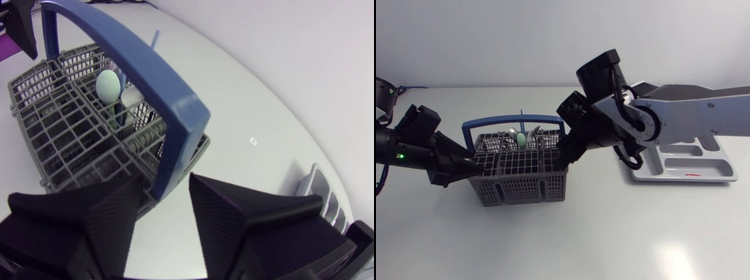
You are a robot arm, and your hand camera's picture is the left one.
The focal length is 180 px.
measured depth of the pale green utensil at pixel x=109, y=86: 16 cm
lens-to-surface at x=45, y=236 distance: 3 cm
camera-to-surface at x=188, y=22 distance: 61 cm
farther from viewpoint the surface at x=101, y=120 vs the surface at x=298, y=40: The surface at x=298, y=40
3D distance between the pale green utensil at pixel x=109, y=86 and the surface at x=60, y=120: 6 cm
